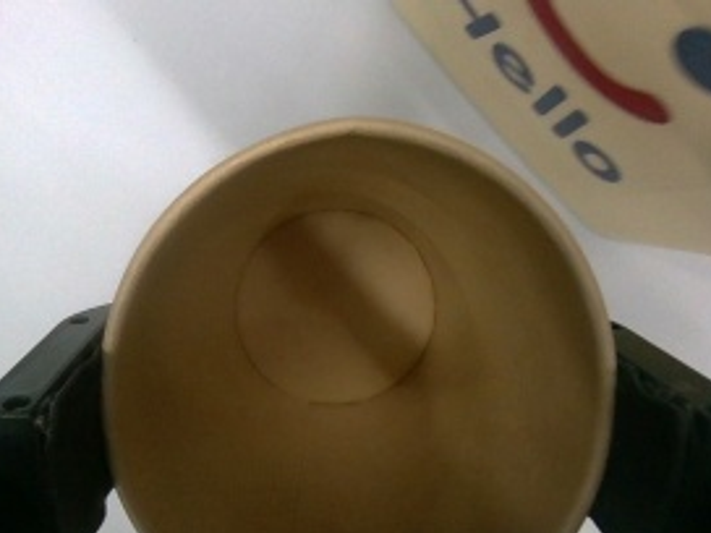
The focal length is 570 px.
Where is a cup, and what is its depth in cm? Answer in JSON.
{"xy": [351, 393], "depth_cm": 16.6}
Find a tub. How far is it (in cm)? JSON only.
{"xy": [639, 118], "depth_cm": 11.5}
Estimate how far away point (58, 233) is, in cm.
20.5
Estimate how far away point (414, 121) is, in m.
0.19
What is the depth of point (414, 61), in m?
0.19
